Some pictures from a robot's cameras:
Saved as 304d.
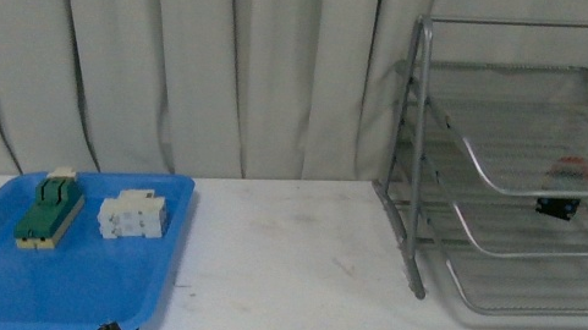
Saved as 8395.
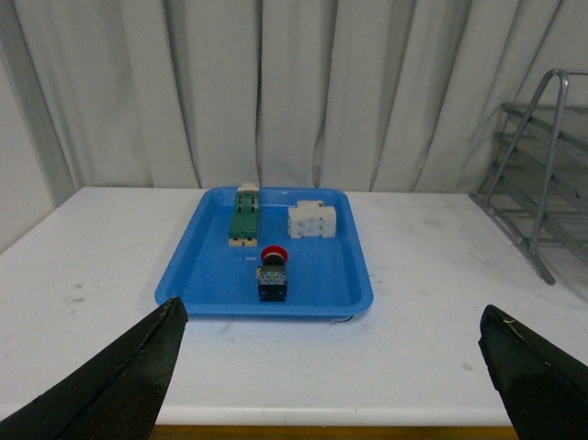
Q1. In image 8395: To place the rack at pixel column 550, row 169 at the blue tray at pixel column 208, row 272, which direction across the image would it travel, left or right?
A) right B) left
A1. B)

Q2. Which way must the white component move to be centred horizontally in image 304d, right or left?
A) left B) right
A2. B)

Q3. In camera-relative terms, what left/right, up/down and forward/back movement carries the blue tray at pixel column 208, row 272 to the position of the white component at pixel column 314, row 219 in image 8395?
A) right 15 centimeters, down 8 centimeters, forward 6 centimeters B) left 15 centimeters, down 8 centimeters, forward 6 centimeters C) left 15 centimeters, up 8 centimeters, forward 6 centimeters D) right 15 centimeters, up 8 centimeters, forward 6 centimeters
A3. D)

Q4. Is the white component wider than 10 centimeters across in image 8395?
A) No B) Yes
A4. A)

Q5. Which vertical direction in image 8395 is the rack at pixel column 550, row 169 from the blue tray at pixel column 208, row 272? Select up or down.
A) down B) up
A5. B)

